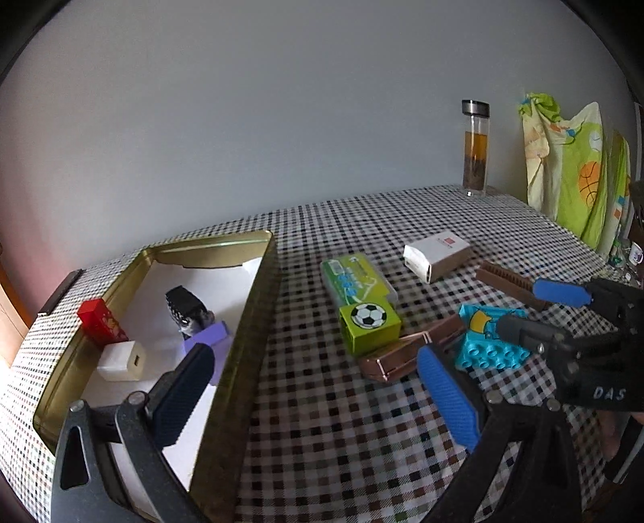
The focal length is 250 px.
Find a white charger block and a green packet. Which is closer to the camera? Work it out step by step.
White charger block: at (121, 362), depth ≈ 15.6 cm
Green packet: at (352, 280), depth ≈ 21.7 cm
Depths: 15.6 < 21.7
Answer: white charger block
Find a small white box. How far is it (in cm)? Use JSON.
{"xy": [437, 255], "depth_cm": 23.2}
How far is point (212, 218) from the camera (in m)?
0.449
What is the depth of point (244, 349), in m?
0.151
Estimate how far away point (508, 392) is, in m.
0.125
